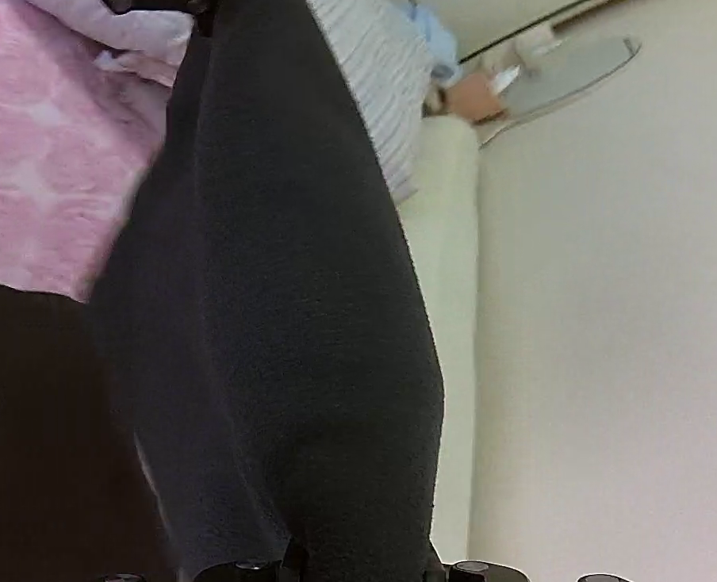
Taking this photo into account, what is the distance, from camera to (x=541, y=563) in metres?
0.47

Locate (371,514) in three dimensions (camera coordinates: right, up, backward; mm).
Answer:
(2, -41, -102)

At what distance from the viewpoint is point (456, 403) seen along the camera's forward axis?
0.59 metres

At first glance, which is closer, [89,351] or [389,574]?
[389,574]

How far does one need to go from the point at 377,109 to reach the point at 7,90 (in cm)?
49.4

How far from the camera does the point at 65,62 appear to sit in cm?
72.0

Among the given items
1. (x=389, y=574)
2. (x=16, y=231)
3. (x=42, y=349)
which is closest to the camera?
(x=389, y=574)

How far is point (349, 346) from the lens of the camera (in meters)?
0.11

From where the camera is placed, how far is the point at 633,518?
17.33 inches

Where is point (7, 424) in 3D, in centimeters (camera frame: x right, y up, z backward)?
(-22.2, -7.6, -31.6)

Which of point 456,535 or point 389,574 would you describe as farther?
point 456,535

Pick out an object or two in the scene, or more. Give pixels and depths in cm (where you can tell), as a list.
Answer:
- glass table (576,67)
- striped pillow (385,55): 85.2 cm
- navy fleece garment (282,293): 11.8 cm

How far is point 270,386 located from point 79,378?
306mm

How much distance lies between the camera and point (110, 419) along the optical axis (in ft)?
1.20

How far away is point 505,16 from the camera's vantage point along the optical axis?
1508 millimetres

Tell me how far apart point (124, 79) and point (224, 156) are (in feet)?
2.49

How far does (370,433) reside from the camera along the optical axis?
10.9 centimetres

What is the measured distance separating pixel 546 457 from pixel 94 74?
0.76 metres
